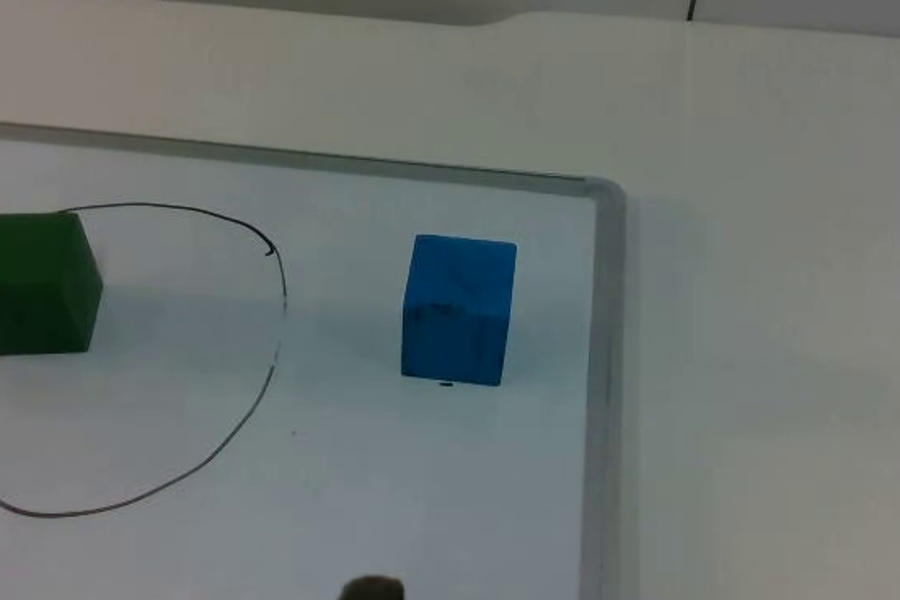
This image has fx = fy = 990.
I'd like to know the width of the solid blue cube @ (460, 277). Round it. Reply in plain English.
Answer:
About 5cm.
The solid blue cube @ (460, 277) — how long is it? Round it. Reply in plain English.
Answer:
I'd say 7cm.
